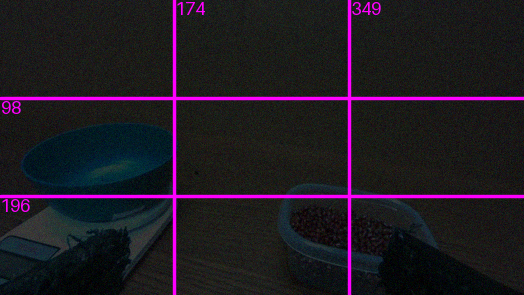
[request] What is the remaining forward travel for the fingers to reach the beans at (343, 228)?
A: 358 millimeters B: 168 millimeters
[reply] B
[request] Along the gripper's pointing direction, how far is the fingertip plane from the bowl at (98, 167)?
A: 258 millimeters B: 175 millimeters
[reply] A
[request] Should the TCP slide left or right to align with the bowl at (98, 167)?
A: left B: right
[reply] A
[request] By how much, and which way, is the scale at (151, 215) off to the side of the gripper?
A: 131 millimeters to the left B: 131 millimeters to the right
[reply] A
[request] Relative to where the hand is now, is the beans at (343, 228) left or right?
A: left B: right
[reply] B
